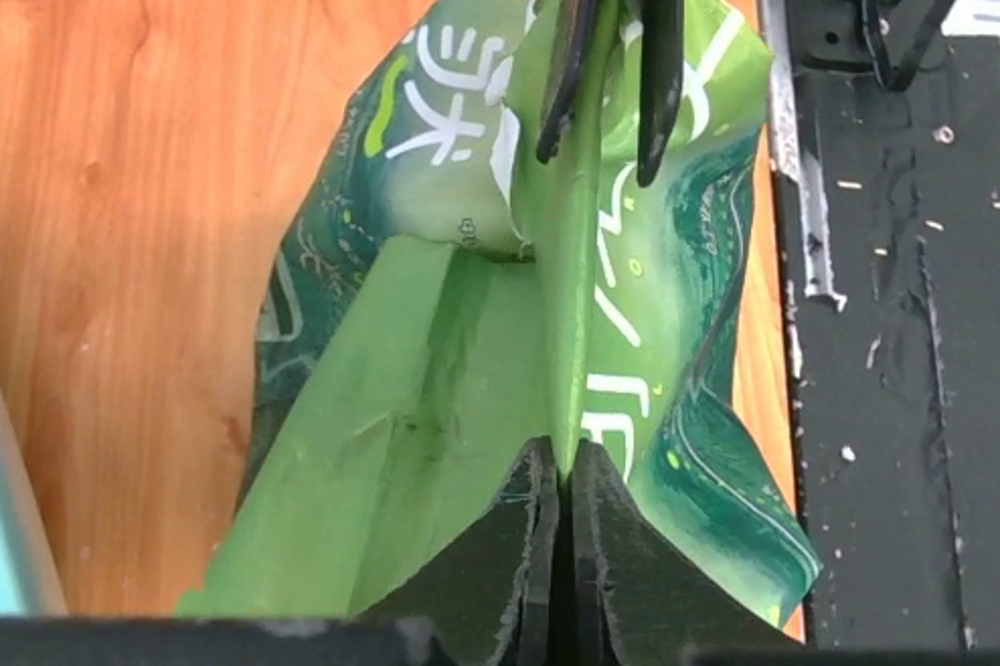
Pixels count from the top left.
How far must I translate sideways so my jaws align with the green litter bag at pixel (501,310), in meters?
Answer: Left: 0.013m
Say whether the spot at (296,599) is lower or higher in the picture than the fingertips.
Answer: Lower
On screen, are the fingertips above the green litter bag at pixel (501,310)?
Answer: No
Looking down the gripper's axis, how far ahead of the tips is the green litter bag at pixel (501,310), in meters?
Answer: About 0.036m
